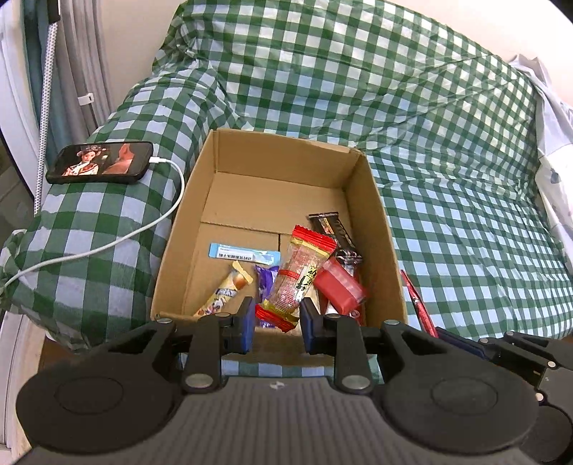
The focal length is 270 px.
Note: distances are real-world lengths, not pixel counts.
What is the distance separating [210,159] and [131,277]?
27.2 cm

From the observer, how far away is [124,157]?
0.307 m

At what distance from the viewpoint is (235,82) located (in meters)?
0.608

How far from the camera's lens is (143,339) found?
80mm

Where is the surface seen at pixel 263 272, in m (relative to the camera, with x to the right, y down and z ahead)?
(-0.023, 0.049, 0.385)

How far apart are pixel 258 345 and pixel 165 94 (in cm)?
48.2

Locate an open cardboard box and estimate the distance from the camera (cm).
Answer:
(380, 229), 37.8 cm

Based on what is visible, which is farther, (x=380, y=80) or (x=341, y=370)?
(x=380, y=80)

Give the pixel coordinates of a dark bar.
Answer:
(331, 229)

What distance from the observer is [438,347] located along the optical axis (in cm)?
7.2

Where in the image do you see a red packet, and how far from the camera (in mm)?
(340,290), 360 mm

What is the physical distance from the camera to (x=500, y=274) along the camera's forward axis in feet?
1.625

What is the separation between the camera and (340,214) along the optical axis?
0.501 meters

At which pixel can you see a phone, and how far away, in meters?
(100, 163), 0.293 meters

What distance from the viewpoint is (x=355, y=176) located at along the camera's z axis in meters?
0.493

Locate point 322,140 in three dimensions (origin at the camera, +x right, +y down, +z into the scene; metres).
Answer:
(0.118, -0.268, 0.688)

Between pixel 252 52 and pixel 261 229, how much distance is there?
475mm

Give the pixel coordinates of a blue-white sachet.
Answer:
[244,253]

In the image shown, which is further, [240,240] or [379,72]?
[379,72]

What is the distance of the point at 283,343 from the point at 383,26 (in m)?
0.769

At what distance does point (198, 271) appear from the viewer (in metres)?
0.389

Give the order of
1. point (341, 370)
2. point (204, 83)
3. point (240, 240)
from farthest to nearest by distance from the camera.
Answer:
point (204, 83) > point (240, 240) > point (341, 370)
